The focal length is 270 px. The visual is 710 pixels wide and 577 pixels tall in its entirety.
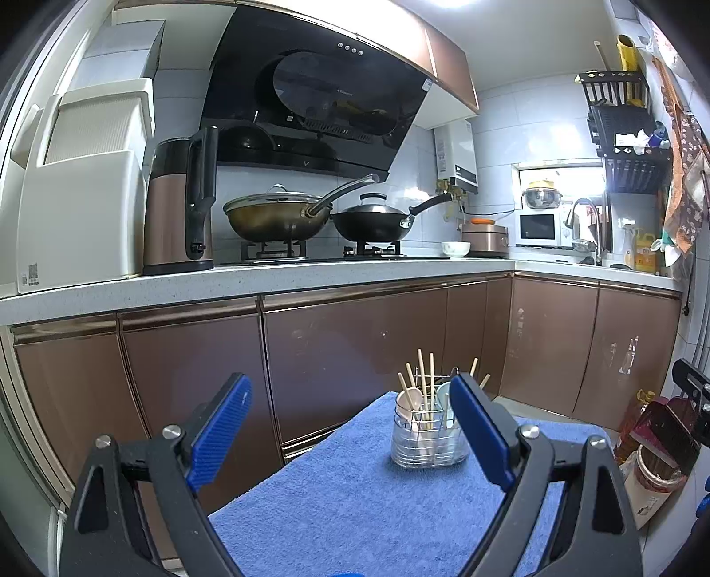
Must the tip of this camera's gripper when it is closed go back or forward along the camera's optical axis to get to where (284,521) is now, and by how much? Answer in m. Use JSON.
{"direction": "forward", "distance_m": 0.153}

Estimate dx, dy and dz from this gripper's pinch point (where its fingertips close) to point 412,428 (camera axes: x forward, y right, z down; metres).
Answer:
(0.255, 0.095, 0.167)

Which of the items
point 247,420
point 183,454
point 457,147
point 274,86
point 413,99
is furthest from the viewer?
point 457,147

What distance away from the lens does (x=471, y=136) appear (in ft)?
5.096

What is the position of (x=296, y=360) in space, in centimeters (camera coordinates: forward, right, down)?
(51.8, -10.8, 12.1)

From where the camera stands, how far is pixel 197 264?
0.423m

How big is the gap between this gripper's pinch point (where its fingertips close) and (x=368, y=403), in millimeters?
573

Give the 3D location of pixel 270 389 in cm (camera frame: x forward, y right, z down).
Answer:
(49.2, -15.6, 17.7)

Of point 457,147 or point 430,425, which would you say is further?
point 457,147

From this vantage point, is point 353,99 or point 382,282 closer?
point 382,282

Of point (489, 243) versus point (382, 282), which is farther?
point (489, 243)

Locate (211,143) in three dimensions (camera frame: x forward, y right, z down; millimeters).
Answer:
(362, -237, -262)

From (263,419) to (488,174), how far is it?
1.991 metres

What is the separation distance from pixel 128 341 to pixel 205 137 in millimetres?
361

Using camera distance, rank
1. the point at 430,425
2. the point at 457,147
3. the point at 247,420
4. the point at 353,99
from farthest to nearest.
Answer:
the point at 457,147, the point at 353,99, the point at 247,420, the point at 430,425

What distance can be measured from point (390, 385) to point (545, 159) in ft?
5.806

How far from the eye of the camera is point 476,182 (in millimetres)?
1624

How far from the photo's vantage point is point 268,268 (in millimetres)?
457

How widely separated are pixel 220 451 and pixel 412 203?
1.562 metres

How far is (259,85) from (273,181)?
1.340 ft

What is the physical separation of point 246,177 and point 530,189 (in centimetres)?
164.3

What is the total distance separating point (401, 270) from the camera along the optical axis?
2.130ft

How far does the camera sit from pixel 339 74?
706mm

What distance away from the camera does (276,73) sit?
1.940ft

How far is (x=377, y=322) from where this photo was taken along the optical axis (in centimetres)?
63.4

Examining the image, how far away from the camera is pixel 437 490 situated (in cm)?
33.9

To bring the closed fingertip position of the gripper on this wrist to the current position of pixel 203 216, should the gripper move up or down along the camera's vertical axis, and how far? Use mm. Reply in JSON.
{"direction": "up", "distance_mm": 177}
